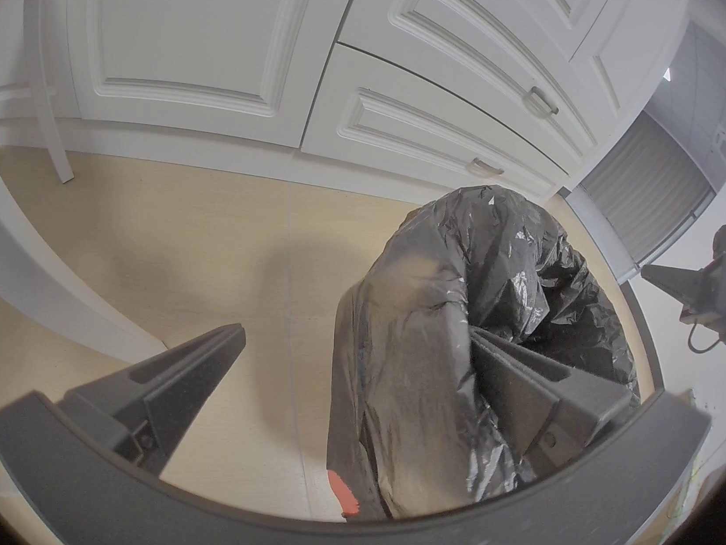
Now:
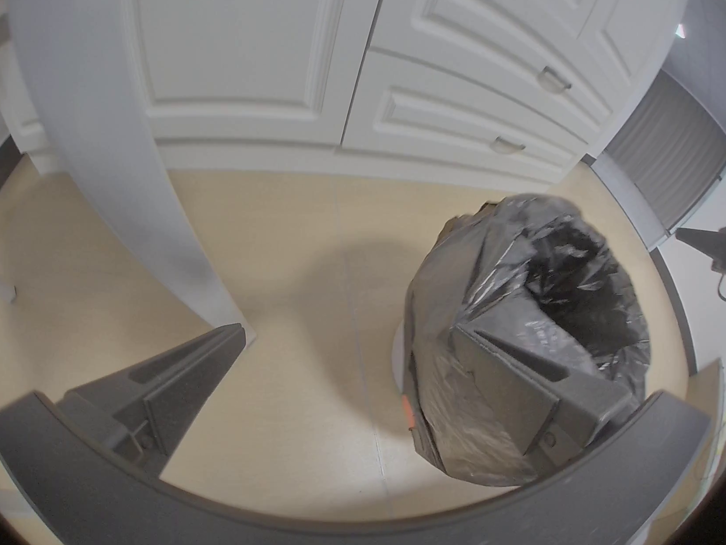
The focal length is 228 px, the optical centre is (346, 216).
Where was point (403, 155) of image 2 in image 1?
[369, 168]
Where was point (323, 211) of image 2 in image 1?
[272, 221]
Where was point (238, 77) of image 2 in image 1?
[192, 61]
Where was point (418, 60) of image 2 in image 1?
[393, 62]
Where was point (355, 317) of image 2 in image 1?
[292, 347]
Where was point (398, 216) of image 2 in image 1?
[357, 234]
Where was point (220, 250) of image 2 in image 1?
[149, 253]
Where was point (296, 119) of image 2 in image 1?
[251, 115]
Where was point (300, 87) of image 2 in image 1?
[257, 79]
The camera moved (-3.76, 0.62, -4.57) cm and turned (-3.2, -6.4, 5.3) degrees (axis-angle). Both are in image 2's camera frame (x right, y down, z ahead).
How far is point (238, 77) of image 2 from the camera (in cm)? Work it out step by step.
Same point in image 1: (192, 61)
Lens distortion: too large to triangulate
Depth by eye: about 28.7 cm
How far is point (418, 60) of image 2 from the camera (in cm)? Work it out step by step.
Same point in image 1: (393, 62)
Lens distortion: too large to triangulate
Depth by eye: about 30.3 cm
